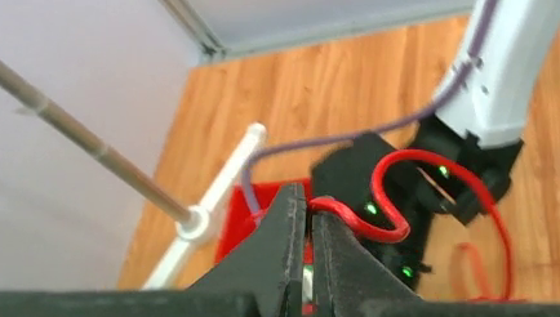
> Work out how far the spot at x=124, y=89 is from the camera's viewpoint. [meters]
0.950
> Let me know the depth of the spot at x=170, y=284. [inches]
33.0
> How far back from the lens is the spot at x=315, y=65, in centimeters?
95.4
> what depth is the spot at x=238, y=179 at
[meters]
0.881
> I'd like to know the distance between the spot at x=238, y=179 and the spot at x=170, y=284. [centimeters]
18.4
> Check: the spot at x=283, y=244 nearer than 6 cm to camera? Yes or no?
No
